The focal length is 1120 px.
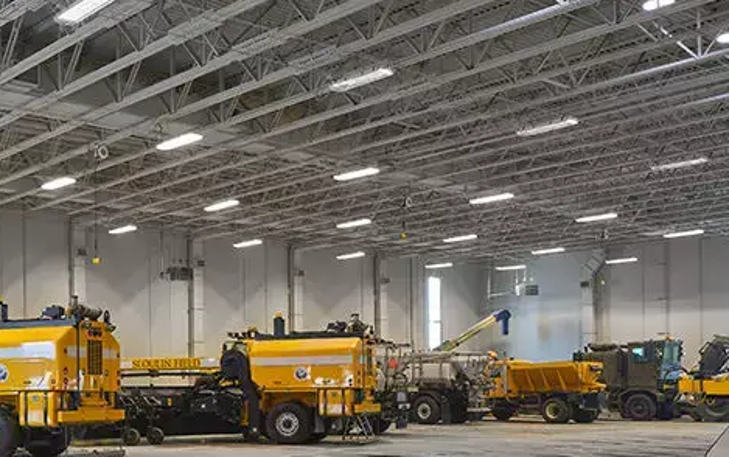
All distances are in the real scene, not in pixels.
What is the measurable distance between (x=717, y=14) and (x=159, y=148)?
37.1ft

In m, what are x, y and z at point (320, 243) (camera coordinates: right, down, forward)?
(-1.71, 0.57, 43.59)

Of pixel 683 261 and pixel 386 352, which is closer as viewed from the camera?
pixel 386 352

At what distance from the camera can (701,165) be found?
31.0m

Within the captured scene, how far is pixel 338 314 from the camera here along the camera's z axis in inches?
1761

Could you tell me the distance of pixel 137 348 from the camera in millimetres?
37386

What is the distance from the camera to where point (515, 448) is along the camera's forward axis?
2245cm

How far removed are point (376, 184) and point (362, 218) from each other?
221 inches

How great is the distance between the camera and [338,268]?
147 ft

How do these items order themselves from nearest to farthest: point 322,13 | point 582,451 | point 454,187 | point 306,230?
point 322,13 → point 582,451 → point 454,187 → point 306,230

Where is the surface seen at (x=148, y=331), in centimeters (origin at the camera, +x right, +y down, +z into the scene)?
(-734, 353, 3769)

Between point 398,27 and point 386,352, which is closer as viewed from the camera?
point 398,27

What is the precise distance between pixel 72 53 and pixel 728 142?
51.0 feet

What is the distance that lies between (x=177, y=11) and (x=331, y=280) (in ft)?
88.5

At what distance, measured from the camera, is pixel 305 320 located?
1696 inches

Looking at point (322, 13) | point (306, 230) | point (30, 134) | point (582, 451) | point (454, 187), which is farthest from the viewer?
point (306, 230)

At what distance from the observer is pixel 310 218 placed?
3720cm

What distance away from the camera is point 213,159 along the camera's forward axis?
92.6 ft

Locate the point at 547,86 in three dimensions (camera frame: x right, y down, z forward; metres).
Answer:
(3.64, -2.87, 23.47)

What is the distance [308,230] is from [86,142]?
47.5 ft

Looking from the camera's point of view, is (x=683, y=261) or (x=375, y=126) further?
(x=683, y=261)

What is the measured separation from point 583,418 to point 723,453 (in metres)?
25.8

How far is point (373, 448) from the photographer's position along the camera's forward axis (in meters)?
22.3
